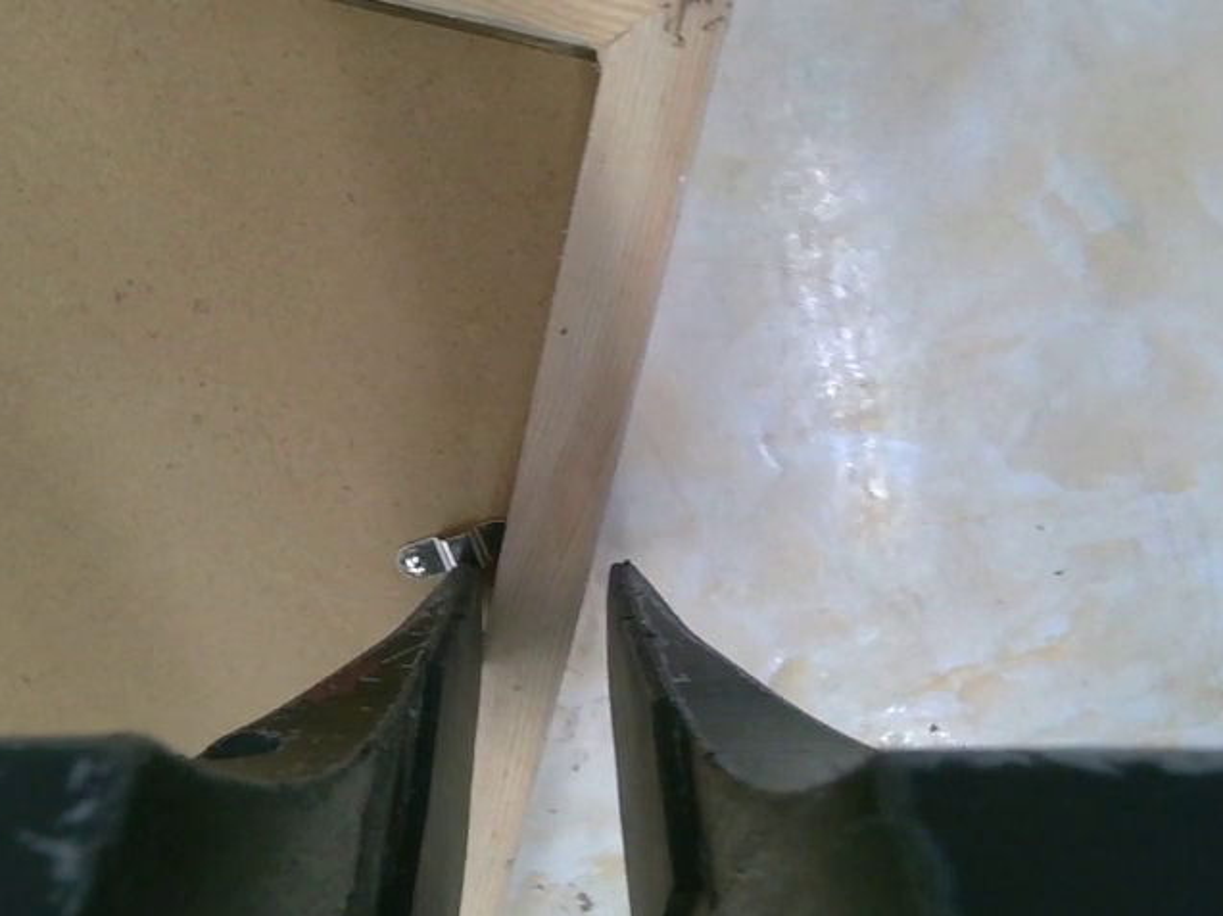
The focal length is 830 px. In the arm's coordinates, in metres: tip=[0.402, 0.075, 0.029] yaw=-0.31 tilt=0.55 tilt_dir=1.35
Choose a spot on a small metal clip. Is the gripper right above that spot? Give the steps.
Small metal clip: at (429, 555)
Where the gripper would land: (549, 565)
Gap right in the picture ≈ -0.022 m
Gap up in the picture ≈ 0.001 m
Picture right, in the arm's axes = (cos(yaw), sin(yaw)) = (cos(-0.31), sin(-0.31)) = (0.952, -0.305)
Picture up, in the arm's axes = (-sin(yaw), cos(yaw)) = (0.305, 0.952)
Move = gap right * picture right + gap up * picture up = -0.022 * (0.952, -0.305) + 0.001 * (0.305, 0.952) = (-0.021, 0.008) m
Goal = tip + move = (0.402, 0.075) + (-0.021, 0.008) = (0.381, 0.083) m
Distance to move = sqrt((-0.021)^2 + 0.008^2) = 0.022 m
Lined up (within 0.02 m)? 0.022 >= 0.02, so no
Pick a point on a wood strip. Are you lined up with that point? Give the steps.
Wood strip: at (661, 58)
Where the gripper would land: (549, 565)
Gap right in the picture ≈ 0.018 m
Gap up in the picture ≈ 0.085 m
Picture right, in the arm's axes = (cos(yaw), sin(yaw)) = (cos(-0.31), sin(-0.31)) = (0.952, -0.305)
Picture up, in the arm's axes = (-sin(yaw), cos(yaw)) = (0.305, 0.952)
Move = gap right * picture right + gap up * picture up = 0.018 * (0.952, -0.305) + 0.085 * (0.305, 0.952) = (0.043, 0.075) m
Goal = tip + move = (0.402, 0.075) + (0.043, 0.075) = (0.445, 0.150) m
Distance to move = sqrt(0.043^2 + 0.075^2) = 0.086 m
Lined up (within 0.02 m)? 0.086 >= 0.02, so no
